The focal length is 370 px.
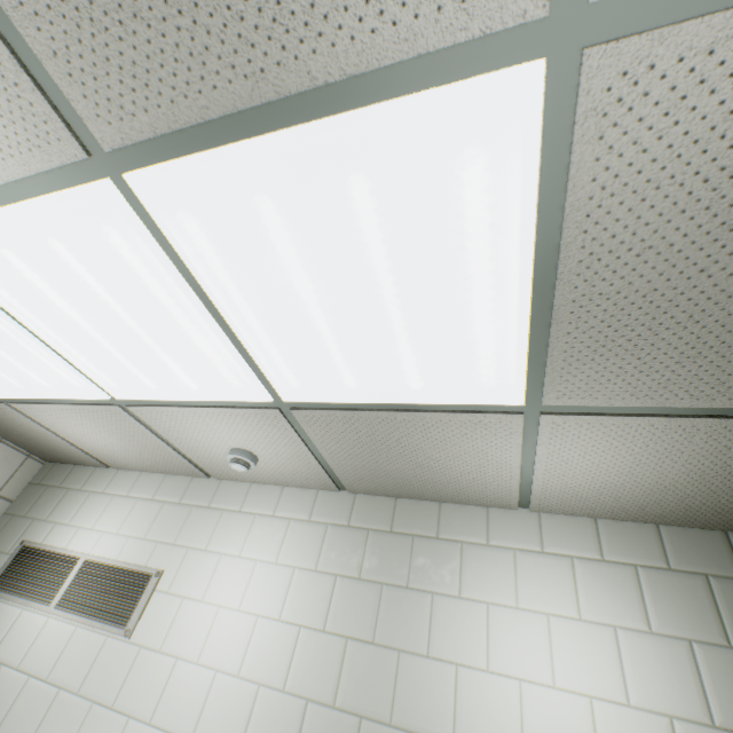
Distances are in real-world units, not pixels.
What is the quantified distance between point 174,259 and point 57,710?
2409mm

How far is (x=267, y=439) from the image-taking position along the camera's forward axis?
6.20 ft

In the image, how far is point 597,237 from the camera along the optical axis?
2.56ft

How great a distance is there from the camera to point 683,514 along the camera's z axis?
1.59m

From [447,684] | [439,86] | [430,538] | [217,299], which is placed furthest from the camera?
[430,538]

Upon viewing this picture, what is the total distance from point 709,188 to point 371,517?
1939 mm

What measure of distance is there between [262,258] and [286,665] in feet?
6.07

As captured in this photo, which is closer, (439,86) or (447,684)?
(439,86)

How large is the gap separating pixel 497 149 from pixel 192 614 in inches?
98.0

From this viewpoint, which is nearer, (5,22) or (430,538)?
(5,22)

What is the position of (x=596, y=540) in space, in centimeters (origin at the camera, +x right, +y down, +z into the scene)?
(108, 82, 173)

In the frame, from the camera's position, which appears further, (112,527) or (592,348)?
(112,527)

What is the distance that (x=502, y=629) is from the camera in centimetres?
160

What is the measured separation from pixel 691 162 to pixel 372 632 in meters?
2.01

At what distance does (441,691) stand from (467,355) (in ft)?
4.71

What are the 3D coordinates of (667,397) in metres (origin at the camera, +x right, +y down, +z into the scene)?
(0.89, 0.09, 1.09)

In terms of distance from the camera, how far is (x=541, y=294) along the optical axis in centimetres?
93

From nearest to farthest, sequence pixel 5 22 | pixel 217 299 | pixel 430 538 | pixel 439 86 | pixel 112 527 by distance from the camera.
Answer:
pixel 439 86
pixel 5 22
pixel 217 299
pixel 430 538
pixel 112 527

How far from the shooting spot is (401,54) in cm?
62

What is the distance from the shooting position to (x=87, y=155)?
89cm

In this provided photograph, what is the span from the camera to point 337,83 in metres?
0.68

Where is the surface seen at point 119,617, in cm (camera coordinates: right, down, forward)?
(-140, 142, 207)

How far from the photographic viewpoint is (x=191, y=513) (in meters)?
2.42
